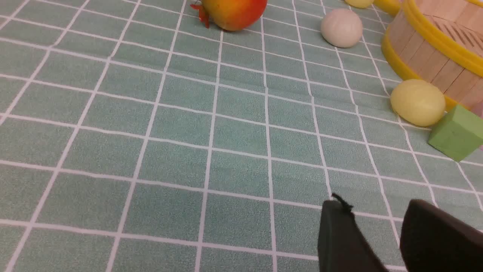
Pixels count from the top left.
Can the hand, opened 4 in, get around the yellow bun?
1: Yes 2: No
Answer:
1
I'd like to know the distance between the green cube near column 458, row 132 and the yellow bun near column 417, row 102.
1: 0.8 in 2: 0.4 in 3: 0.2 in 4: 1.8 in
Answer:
4
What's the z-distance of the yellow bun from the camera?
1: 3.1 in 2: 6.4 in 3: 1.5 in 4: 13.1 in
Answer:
4
